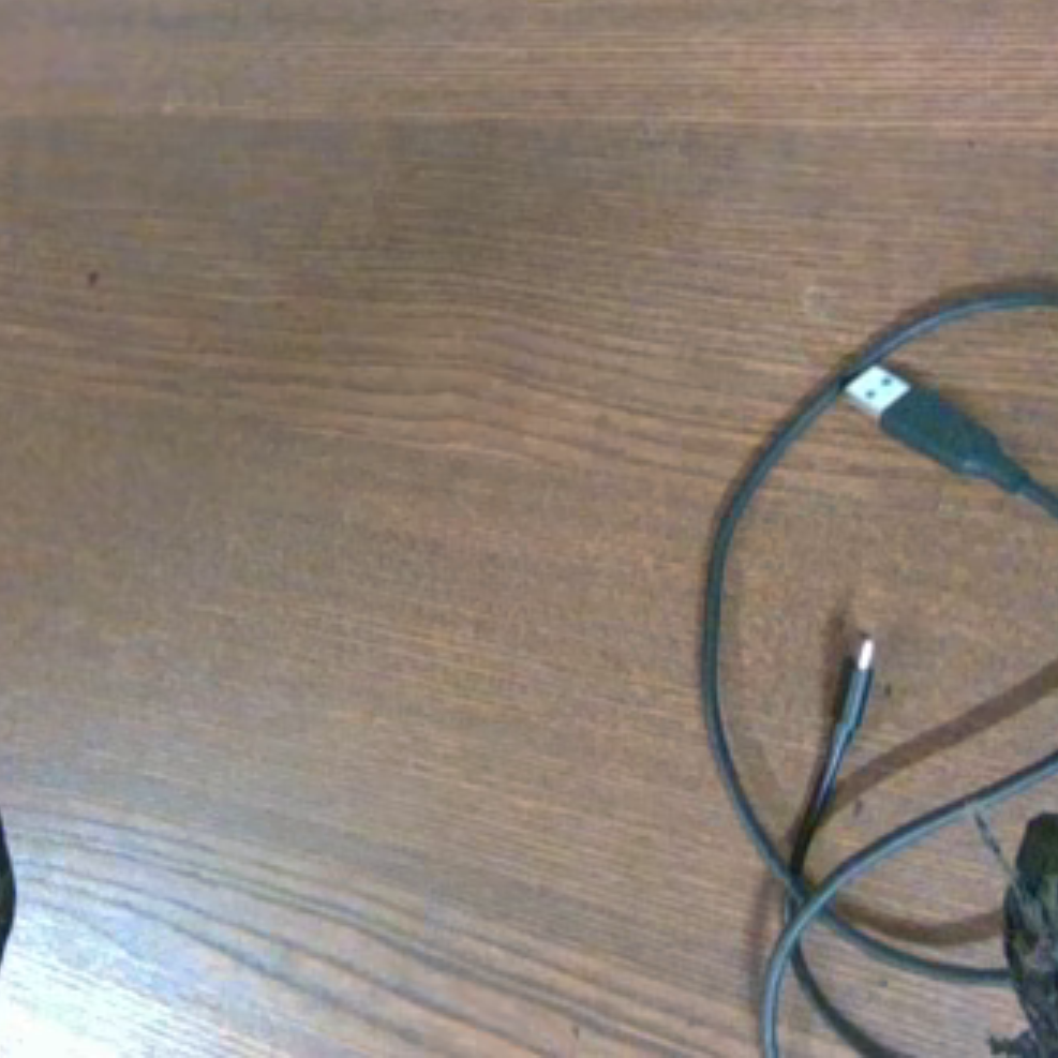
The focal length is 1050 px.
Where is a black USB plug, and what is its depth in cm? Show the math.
Pixel: (918, 416)
Edge pixels: (853, 380), (1026, 479)
Apparent size = sqrt((1026 - 853)**2 + (479 - 380)**2) = 199 px
True size ~ 4.9 cm
Depth = focal length * true size / apparent size = 1050 * 4.9 / 199 = 25.9 cm
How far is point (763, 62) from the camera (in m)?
0.308
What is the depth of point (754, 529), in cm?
28.3
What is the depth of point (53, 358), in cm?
37.0
